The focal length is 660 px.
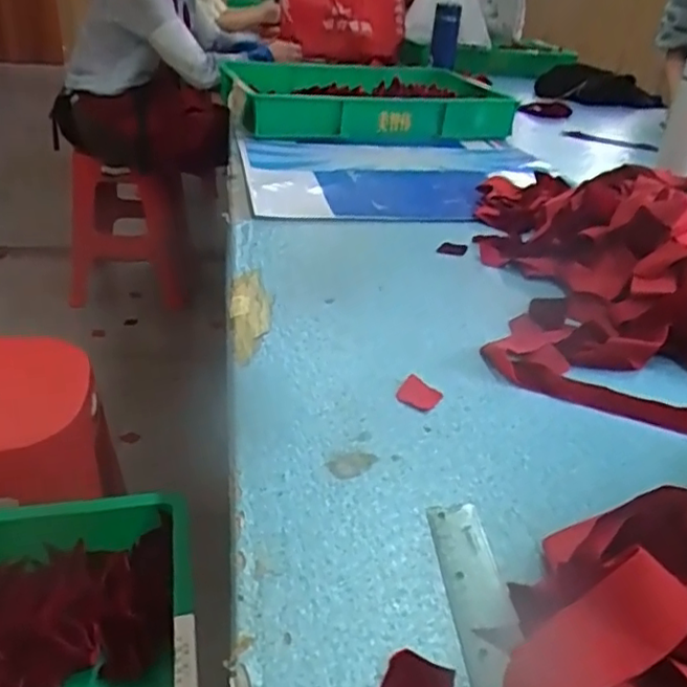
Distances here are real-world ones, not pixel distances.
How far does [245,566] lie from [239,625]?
3.9cm

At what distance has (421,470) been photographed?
0.460 metres

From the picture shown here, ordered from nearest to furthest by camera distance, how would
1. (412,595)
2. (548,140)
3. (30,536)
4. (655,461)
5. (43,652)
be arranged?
1. (412,595)
2. (655,461)
3. (43,652)
4. (30,536)
5. (548,140)

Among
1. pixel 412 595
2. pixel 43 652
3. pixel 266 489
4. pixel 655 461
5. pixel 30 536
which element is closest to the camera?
pixel 412 595

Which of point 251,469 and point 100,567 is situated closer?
point 251,469

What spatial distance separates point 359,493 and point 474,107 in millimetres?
1002

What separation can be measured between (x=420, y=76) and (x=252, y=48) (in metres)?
0.537

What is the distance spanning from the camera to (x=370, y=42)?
2.122 meters

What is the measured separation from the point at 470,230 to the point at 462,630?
1.978ft

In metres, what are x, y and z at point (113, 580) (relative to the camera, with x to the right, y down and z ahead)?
(-0.212, 0.219, 0.612)

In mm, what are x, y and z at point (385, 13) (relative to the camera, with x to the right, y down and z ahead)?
(132, -1028, 2068)

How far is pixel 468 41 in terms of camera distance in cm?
219.4

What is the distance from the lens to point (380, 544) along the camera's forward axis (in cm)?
39.9

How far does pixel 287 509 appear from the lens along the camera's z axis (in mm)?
416

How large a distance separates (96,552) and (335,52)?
180.4 cm

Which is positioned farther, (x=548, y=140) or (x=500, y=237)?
(x=548, y=140)

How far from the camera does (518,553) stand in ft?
1.328

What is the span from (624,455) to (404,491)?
0.572 feet

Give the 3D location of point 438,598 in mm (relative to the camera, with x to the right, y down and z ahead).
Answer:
(53, 142, 369)

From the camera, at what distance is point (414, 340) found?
61.6 centimetres

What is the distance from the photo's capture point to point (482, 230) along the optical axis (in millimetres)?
870

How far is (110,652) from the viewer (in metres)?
0.570

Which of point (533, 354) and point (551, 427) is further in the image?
point (533, 354)
